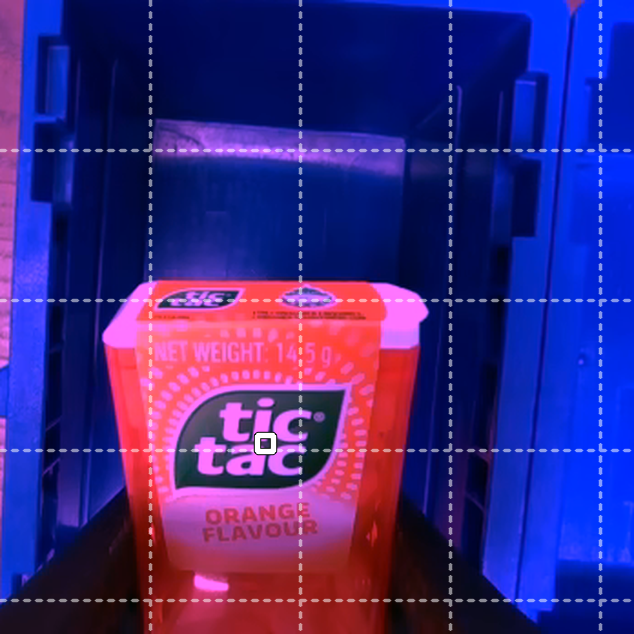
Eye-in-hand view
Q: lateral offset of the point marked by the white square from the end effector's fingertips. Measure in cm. 0.2 cm right.
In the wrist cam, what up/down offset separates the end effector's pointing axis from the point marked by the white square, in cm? 2.8 cm up.
